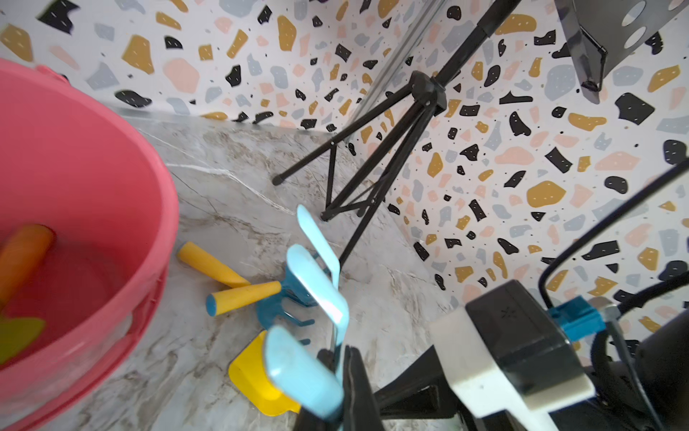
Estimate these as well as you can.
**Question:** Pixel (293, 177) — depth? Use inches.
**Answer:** 21.2 in

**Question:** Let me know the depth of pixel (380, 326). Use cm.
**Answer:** 46.3 cm

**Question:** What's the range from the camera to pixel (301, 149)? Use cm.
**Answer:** 61.3 cm

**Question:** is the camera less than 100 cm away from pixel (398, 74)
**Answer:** yes

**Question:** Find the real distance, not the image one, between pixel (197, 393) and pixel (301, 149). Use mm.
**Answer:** 497 mm

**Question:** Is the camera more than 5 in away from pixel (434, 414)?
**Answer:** yes

